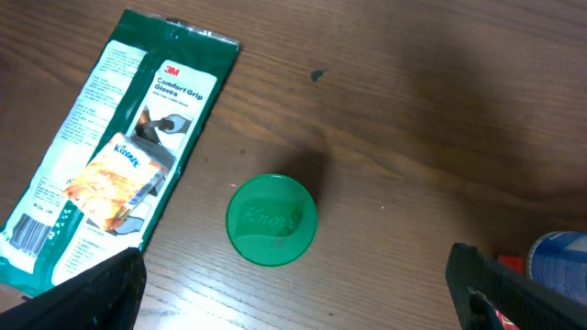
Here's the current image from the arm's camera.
In top-left-origin pixel coordinates, would checking whether the y of the package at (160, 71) exceeds the y of the lid return true? no
For which would a laser rangefinder at the camera measure a shorter light flight time: the package or the lid? the lid
If the picture were mirrored vertically, on which side of the lid would the package show up, left or right? left
If motion from the package's position to the lid's position continued one more equal step, would it end up to the right or left of the lid? right
